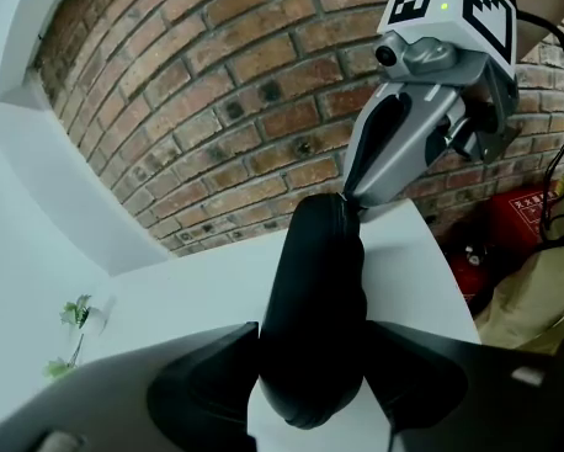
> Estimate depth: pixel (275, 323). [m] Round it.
0.10 m.
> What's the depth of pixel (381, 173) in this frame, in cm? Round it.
11 cm.
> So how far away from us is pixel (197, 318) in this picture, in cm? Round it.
19 cm.
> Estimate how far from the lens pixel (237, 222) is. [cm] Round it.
50 cm.
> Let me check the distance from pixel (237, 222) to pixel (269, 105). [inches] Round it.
12 in.
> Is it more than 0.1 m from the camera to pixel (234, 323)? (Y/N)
Y.
